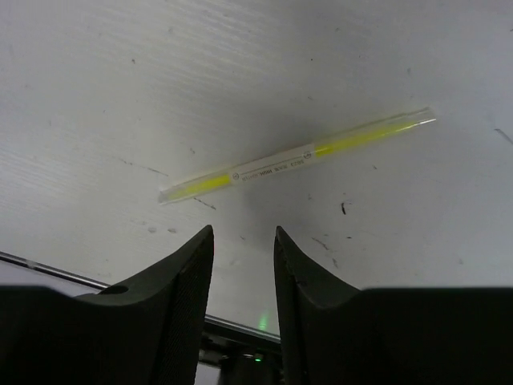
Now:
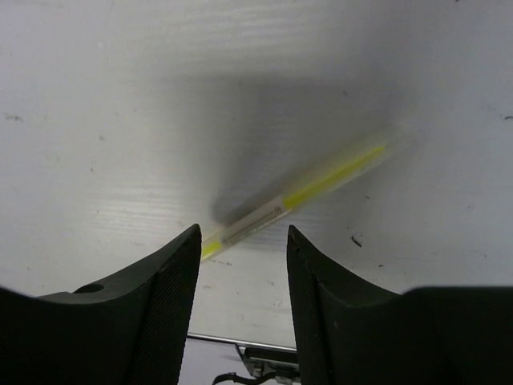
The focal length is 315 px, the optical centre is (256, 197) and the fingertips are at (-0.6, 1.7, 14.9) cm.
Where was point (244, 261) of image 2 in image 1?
[231, 207]
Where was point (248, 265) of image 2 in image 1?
[231, 213]
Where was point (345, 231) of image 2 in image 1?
[340, 196]
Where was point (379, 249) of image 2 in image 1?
[358, 220]
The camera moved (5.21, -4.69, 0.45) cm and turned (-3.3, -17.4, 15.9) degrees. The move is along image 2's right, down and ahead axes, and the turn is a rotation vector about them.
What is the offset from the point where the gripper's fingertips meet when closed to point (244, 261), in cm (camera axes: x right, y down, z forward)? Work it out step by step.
Match in image 1: (231, 207)
Lens distortion: small
Corrected for the turn = (231, 207) rotated by (3.3, 17.4, -15.9) degrees = (328, 182)
Parallax in x = 328 - 244 = 84 px
Pixels from centre = 328 - 256 = 72 px
Depth = (focal length * move right - pixels from centre * move ahead) / parallax = (315 * 5.21 - 72 * 0.45) / 84 = (1641.15 - 32.4) / 84 = 1608.75 / 84 = 19.2 cm
Right of the camera = (x - centre x) * depth / focal length = (244 - 256) * 19.2 / 315 = -0.7 cm
Down from the camera = (y - centre y) * depth / focal length = (261 - 197) * 19.2 / 315 = 3.9 cm
From the fingertips = (right, down, depth) - fingertips = (-0.7, 3.9, 19.2) - (-0.6, 1.7, 14.9) = (-0.1, 2.2, 4.3) cm
Between the fingers? no
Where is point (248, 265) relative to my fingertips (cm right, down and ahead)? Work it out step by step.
Match in image 1: (231, 213)
Lens distortion: small
Corrected for the turn = (231, 213) rotated by (3.3, 17.4, -15.9) degrees = (330, 188)
Parallax in x = 330 - 248 = 82 px
Pixels from centre = 330 - 256 = 74 px
Depth = (focal length * move right - pixels from centre * move ahead) / parallax = (315 * 5.21 - 74 * 0.45) / 82 = (1641.15 - 33.3) / 82 = 1607.85 / 82 = 19.6 cm
Right of the camera = (x - centre x) * depth / focal length = (248 - 256) * 19.6 / 315 = -0.5 cm
Down from the camera = (y - centre y) * depth / focal length = (265 - 197) * 19.6 / 315 = 4.2 cm
From the fingertips = (right, down, depth) - fingertips = (-0.5, 4.2, 19.6) - (-0.6, 1.7, 14.9) = (0.1, 2.5, 4.7) cm
Between the fingers? no
